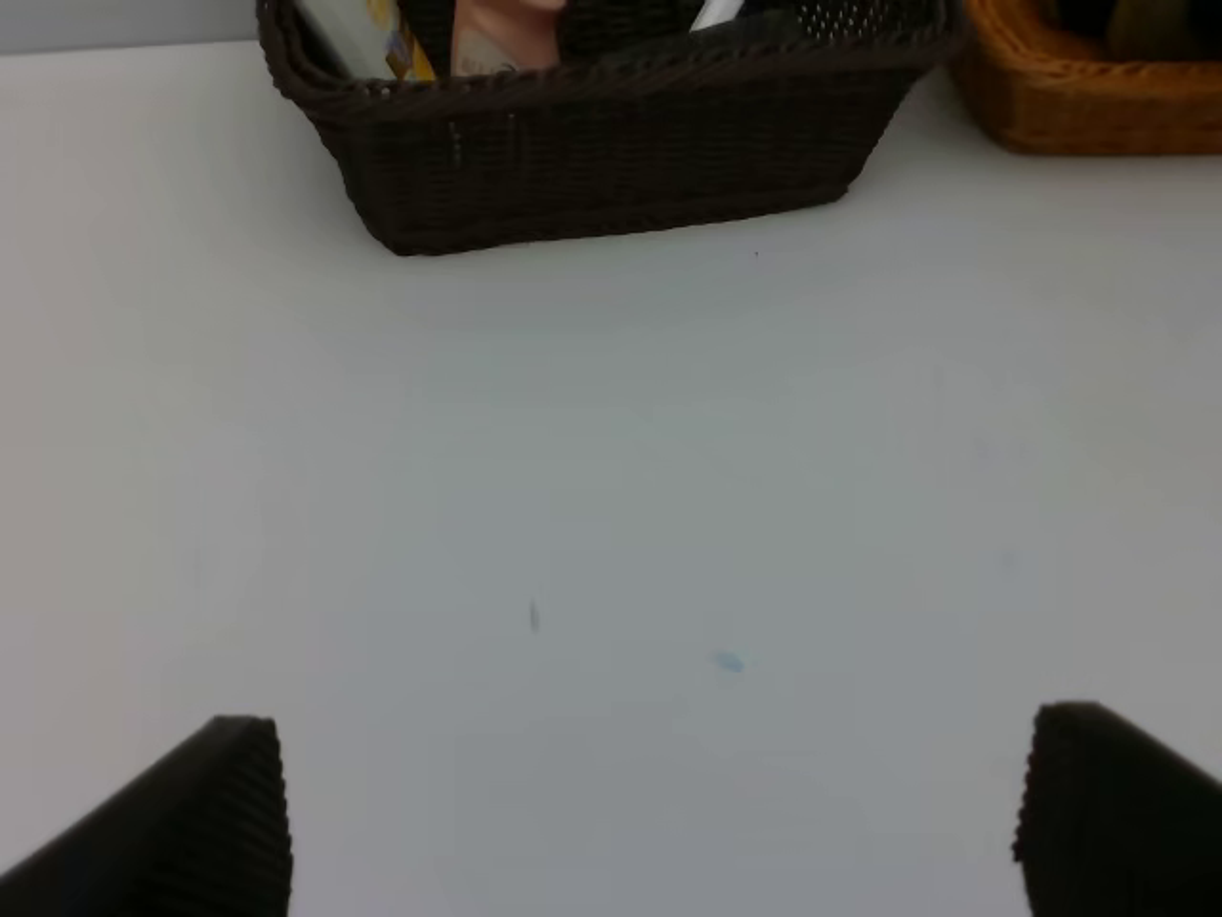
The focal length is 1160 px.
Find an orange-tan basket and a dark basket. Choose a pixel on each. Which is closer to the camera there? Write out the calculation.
Orange-tan basket: pixel (1089, 106), depth ≈ 45.3 cm
Dark basket: pixel (611, 144), depth ≈ 39.4 cm
Compare the depths: 39.4 < 45.3
Closer to the camera: dark basket
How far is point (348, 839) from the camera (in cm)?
29.0
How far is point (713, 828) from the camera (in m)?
0.297
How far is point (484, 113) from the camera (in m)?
0.364
